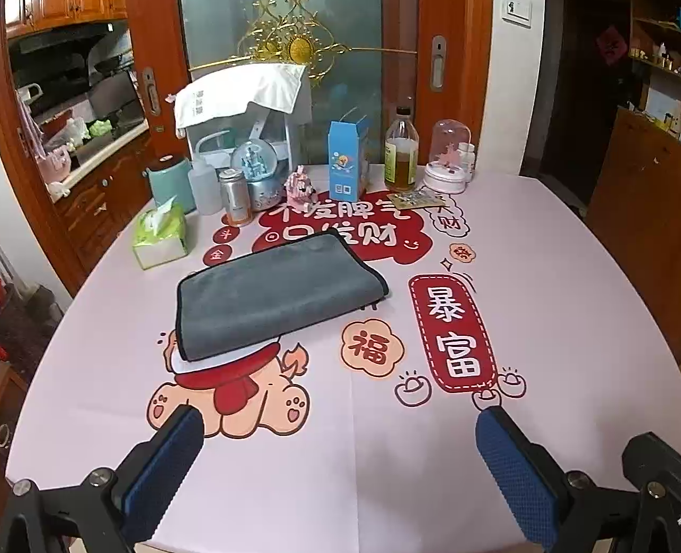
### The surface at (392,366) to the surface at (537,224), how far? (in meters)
Approximately 0.528 meters.

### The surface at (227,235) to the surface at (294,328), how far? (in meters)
Approximately 0.291 meters.

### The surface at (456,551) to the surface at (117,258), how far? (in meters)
Approximately 0.770 meters.

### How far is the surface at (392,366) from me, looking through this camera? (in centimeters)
Approximately 38.5 centimeters.

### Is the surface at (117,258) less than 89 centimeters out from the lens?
Yes.

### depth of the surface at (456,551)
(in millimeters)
Approximately 215 millimeters.

